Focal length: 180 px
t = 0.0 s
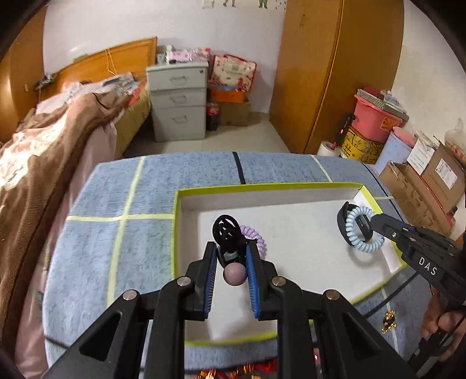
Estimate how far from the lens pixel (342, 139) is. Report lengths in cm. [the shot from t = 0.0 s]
About 90.0 cm
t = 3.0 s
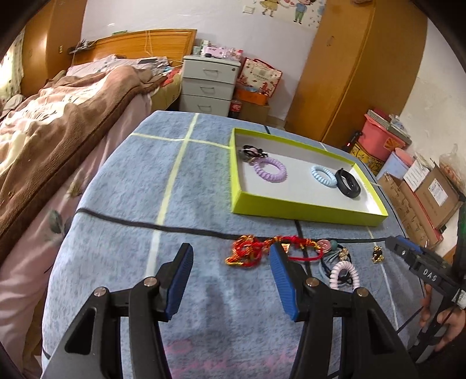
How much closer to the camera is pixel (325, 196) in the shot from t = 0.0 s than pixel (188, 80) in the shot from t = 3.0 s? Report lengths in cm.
79.6 cm
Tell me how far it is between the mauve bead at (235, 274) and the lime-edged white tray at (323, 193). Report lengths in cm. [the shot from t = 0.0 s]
About 18.3 cm
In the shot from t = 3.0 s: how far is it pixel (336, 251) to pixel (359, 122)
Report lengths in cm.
About 112.1 cm
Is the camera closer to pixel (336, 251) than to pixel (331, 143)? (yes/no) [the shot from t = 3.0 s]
Yes
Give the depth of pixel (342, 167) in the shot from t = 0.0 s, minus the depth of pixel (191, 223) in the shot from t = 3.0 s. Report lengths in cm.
13.1 cm
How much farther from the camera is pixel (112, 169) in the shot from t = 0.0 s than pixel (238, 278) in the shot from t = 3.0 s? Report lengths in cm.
9.7 cm
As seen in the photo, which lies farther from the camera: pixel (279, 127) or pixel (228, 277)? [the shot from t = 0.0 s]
Pixel (279, 127)
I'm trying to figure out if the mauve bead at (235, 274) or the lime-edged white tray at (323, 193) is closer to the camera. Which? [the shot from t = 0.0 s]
The mauve bead
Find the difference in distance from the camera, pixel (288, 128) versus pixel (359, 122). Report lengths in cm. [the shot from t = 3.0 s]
About 75.6 cm
